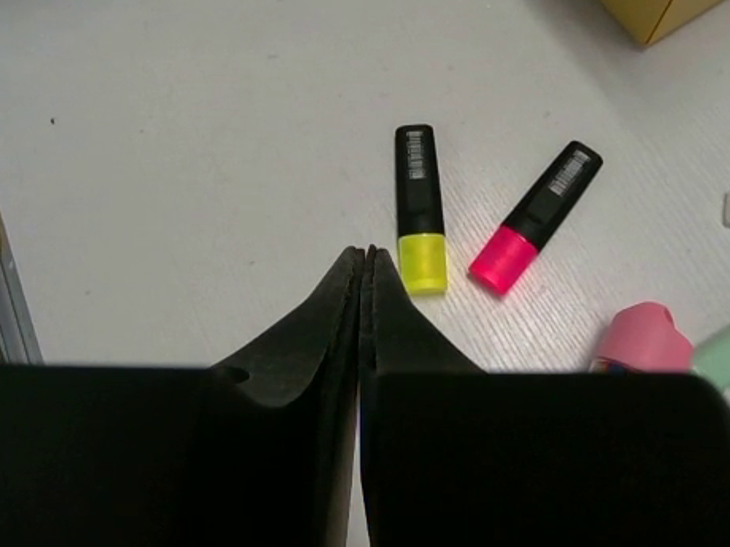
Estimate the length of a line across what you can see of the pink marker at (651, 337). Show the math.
Real size ≈ 4.0 cm
Opposite edges: (603, 337), (686, 337)
Size in pixels = 686 − 603 = 83 px
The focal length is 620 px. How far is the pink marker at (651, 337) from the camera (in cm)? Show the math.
Depth = focal length × real size / size in pixels = 620 × 4.0 / 83 = 29.9 cm
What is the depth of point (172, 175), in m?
0.400
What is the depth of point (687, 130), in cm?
38.7
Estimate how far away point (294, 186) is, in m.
0.392
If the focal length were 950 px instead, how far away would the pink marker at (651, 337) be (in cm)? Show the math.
Depth = focal length × real size / size in pixels = 950 × 4.0 / 83 = 45.8 cm
